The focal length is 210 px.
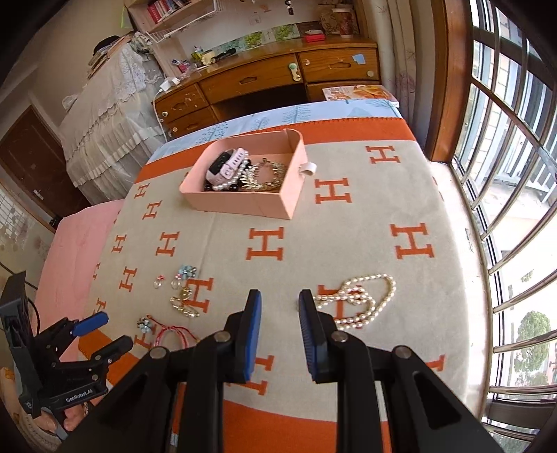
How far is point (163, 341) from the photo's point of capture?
0.751ft

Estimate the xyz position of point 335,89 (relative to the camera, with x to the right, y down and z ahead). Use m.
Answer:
(0.209, -0.559, 0.625)

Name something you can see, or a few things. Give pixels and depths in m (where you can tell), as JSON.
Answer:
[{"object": "pink box", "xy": [244, 206], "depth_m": 0.273}, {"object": "watch", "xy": [226, 167], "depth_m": 0.292}, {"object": "gold leaf necklace", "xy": [265, 175]}, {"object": "heaped pearl necklace", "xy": [359, 300]}]

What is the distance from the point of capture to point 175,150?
0.484 m

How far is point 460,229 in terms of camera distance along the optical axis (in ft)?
1.680

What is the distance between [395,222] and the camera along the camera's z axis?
8.73 inches

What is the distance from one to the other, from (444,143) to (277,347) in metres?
0.877

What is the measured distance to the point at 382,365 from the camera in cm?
6.4

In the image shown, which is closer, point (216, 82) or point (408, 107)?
point (408, 107)

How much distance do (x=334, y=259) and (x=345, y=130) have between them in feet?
0.797

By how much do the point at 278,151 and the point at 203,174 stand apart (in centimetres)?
13.3

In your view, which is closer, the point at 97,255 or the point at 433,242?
the point at 433,242

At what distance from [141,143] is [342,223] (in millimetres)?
1339

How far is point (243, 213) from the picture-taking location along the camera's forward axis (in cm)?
28.9

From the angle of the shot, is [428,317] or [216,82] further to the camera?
[216,82]

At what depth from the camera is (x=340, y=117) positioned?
0.355 meters

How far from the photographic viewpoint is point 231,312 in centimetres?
22.6

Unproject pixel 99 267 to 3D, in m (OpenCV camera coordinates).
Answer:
(-0.412, 0.062, 0.356)
